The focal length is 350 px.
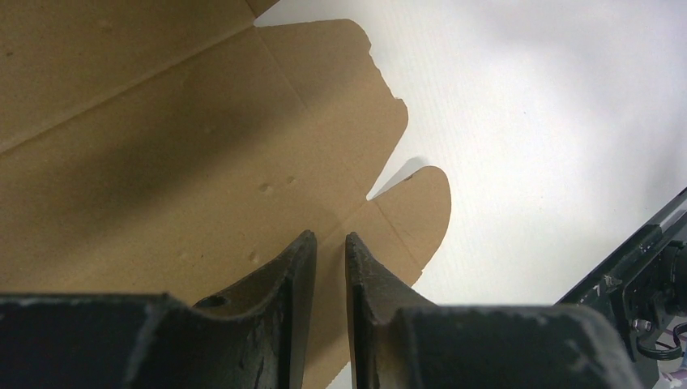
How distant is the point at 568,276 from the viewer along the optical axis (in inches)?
10.06

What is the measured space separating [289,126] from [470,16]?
14.4 cm

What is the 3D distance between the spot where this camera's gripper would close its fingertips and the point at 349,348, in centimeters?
5.5

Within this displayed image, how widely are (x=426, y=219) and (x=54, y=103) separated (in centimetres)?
16.2

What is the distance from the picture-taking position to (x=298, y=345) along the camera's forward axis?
0.11 m

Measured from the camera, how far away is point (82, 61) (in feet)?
0.37

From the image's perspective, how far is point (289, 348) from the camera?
0.304ft

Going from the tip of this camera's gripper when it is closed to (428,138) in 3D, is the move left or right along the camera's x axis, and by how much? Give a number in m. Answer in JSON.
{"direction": "right", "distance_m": 0.053}

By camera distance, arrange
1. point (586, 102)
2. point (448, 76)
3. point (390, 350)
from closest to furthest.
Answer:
point (390, 350), point (448, 76), point (586, 102)

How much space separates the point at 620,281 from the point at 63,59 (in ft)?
1.24

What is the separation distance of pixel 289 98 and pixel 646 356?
0.35m

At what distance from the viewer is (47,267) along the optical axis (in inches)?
4.25

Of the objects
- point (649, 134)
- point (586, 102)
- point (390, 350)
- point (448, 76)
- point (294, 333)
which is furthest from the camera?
point (649, 134)

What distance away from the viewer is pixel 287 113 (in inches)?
5.86

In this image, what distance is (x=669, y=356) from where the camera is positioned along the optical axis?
29.4 cm

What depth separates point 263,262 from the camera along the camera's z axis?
0.14 m

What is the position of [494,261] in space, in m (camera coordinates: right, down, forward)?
(0.094, 0.040, 0.215)

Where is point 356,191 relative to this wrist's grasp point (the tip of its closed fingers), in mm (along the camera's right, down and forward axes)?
(13, -20, 16)

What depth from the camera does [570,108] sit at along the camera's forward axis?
26.6cm

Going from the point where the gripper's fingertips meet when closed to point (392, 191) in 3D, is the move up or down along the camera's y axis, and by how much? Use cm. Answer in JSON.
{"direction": "up", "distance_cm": 2.0}

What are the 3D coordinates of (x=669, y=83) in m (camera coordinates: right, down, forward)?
(0.346, -0.120, 0.366)

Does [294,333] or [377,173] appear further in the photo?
[377,173]

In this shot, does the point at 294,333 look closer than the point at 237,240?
Yes

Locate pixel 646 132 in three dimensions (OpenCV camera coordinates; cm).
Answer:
(29.4, -6.2, 33.4)

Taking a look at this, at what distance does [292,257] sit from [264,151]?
0.05m

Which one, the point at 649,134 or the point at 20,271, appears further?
the point at 649,134
